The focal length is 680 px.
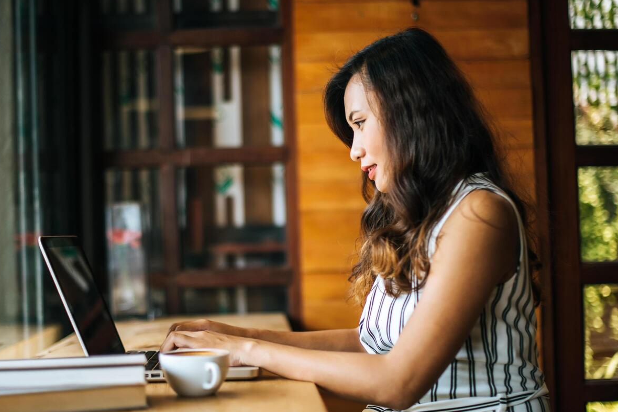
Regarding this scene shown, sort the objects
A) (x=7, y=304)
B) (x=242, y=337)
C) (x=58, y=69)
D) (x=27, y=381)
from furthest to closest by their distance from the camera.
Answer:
(x=58, y=69)
(x=7, y=304)
(x=242, y=337)
(x=27, y=381)

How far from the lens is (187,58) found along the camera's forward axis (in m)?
2.45

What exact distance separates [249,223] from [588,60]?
4.36 ft

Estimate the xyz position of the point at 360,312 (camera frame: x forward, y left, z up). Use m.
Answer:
(2.35, -0.18, -0.37)

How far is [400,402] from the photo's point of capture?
104 cm

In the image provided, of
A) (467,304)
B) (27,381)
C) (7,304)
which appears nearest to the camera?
(27,381)

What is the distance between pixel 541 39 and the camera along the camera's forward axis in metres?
2.37

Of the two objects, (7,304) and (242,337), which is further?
(7,304)

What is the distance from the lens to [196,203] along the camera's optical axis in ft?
7.97

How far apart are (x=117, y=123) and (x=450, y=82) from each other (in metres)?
1.49

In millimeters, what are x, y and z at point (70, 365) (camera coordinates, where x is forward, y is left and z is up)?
(897, 315, -212)

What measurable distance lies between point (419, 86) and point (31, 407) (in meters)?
0.83

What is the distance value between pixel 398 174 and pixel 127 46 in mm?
1486

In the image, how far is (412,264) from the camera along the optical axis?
1.17 meters

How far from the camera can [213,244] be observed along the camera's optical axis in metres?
2.42

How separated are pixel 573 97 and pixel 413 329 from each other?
1.64m

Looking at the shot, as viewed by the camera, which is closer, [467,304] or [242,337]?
[467,304]

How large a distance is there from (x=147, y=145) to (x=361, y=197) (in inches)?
30.8

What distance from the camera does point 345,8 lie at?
232 centimetres

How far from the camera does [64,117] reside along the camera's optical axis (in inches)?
87.7

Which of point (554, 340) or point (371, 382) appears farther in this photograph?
point (554, 340)

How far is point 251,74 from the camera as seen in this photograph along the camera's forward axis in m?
2.45

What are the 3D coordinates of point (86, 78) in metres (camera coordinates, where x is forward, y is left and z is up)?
(2.33, 0.77, 0.44)
